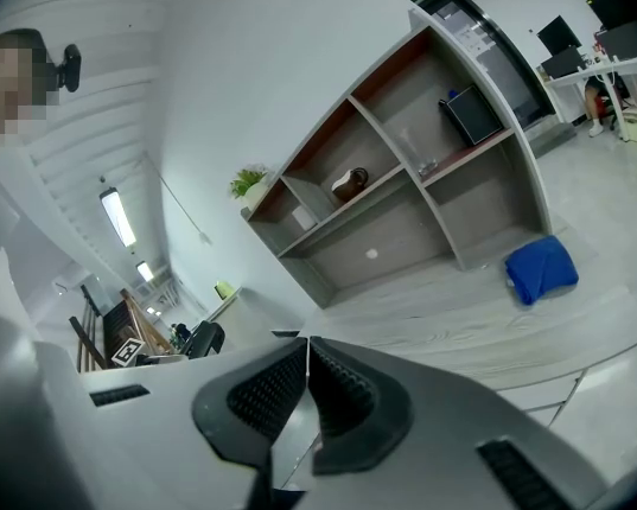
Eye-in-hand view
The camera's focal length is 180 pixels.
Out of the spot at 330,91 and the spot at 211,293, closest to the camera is the spot at 330,91.
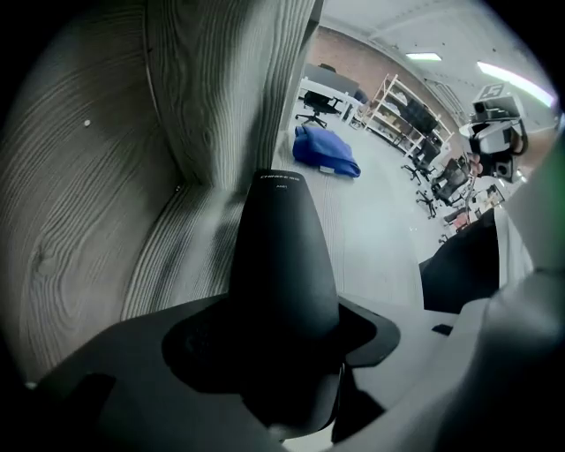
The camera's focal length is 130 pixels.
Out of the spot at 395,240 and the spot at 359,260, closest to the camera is the spot at 359,260.
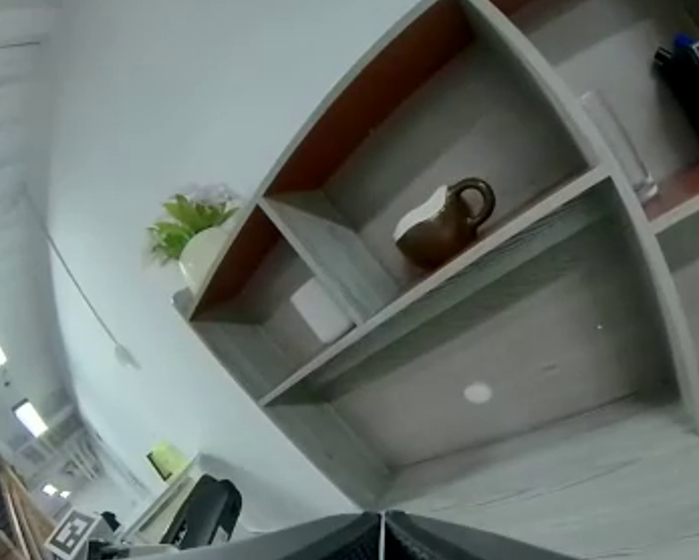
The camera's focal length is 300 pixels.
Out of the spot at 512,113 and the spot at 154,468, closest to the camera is the spot at 512,113.
